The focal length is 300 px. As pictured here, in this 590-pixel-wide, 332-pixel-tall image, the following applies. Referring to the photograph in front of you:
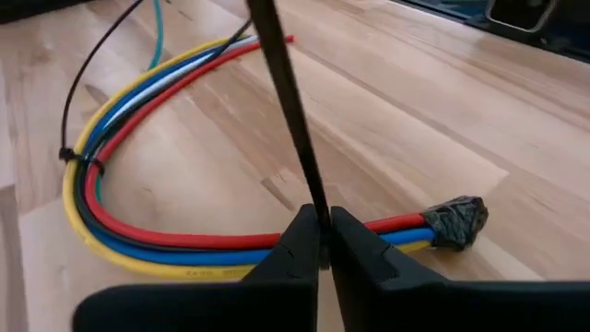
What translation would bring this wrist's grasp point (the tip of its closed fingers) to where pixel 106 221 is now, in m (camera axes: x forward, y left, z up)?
(0.020, 0.094, -0.004)

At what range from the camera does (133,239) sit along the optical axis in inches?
4.89

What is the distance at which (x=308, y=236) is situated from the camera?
7.8 cm

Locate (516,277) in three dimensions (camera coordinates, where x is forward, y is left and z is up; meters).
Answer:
(0.112, -0.083, -0.041)

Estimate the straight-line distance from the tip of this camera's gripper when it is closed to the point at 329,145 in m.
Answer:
0.07

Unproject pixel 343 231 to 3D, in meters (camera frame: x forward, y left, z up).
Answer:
(0.083, -0.013, -0.017)

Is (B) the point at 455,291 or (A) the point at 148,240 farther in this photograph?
(A) the point at 148,240

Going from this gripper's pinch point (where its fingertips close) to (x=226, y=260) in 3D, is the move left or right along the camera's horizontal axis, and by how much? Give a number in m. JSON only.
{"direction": "left", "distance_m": 0.038}

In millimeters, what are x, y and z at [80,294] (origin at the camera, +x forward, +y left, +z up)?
(119, 88, -51)

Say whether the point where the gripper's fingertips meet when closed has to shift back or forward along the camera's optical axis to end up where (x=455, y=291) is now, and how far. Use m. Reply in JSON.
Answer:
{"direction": "back", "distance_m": 0.074}

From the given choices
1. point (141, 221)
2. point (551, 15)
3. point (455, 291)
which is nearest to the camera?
point (455, 291)

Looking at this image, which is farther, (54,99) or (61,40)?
(61,40)

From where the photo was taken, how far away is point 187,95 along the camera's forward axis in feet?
0.68

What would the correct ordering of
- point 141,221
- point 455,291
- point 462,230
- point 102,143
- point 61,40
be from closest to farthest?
point 455,291 < point 462,230 < point 141,221 < point 102,143 < point 61,40

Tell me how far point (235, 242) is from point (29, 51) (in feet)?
0.96

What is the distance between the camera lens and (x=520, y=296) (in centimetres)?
3.6

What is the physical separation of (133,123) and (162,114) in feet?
0.06

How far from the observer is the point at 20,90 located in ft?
0.73

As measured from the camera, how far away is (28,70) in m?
0.24

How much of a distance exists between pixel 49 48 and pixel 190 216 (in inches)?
9.97

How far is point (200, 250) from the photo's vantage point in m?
0.12

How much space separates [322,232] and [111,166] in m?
0.14

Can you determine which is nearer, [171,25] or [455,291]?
[455,291]

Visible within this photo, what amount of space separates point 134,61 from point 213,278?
0.688ft

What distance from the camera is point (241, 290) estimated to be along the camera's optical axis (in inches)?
1.37

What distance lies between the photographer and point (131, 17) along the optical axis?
304 mm

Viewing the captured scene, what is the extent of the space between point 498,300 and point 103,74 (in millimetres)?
280
